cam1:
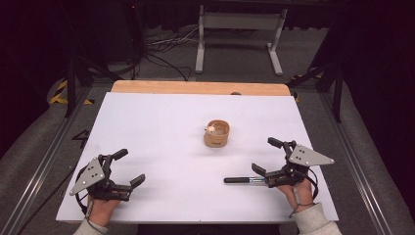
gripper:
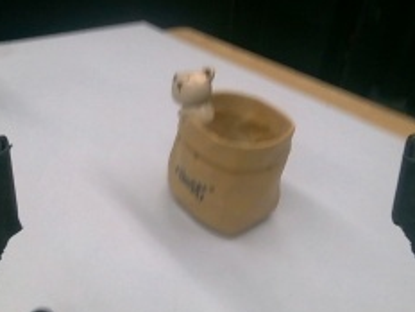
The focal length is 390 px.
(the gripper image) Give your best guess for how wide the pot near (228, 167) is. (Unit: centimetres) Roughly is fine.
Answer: The pot near (228, 167) is roughly 8 cm across.
